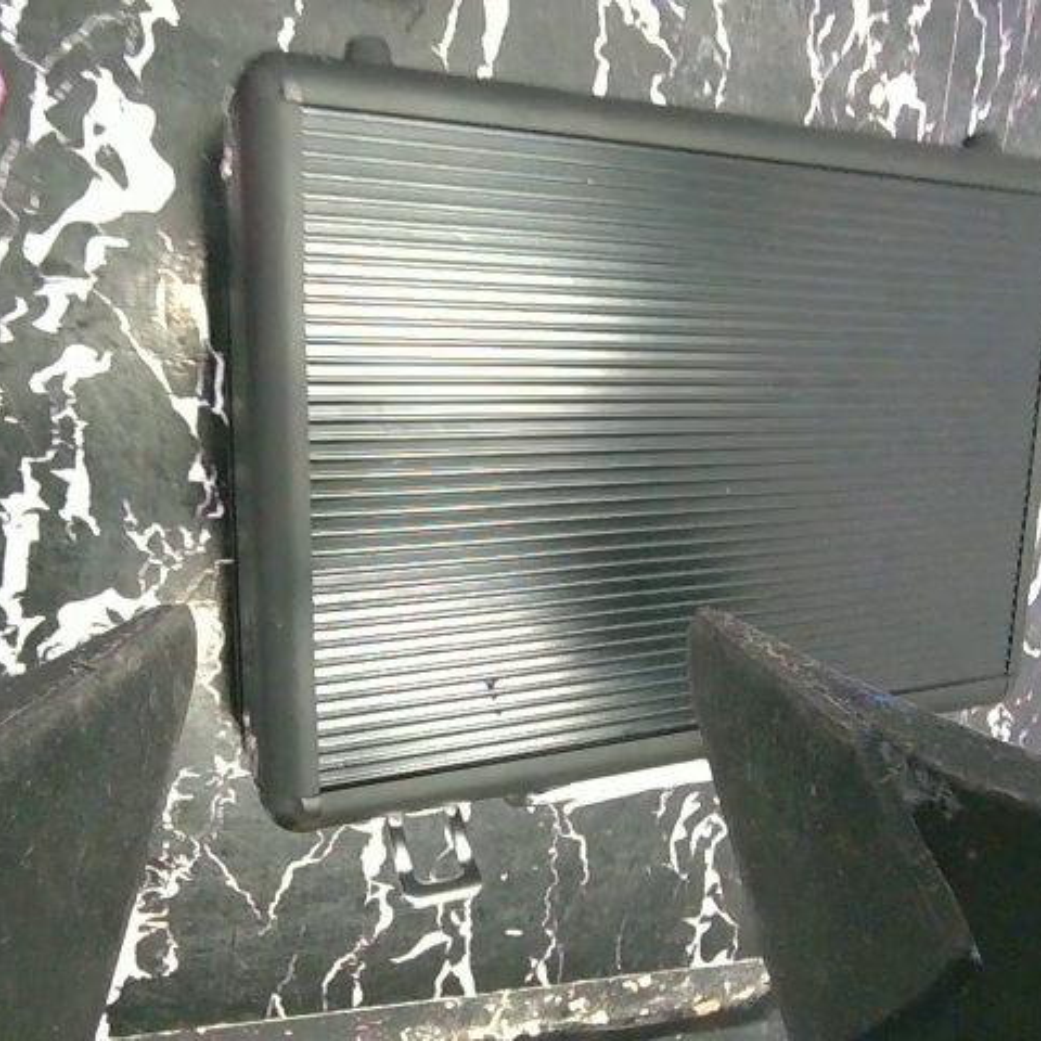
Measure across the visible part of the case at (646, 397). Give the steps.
Physical size ≈ 19.8 cm
Endpoints: (646, 105), (646, 766)
Size in the image = 766 − 105 = 661 px
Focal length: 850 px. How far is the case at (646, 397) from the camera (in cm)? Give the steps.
Distance from the camera = focal length × physical size ÷ size in the image = 850 × 19.8 ÷ 661 = 25.5 cm
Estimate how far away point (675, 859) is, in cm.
36.7
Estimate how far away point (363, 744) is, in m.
0.236
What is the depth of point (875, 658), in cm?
30.1
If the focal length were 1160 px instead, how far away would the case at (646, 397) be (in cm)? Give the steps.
Distance from the camera = focal length × physical size ÷ size in the image = 1160 × 19.8 ÷ 661 = 34.7 cm
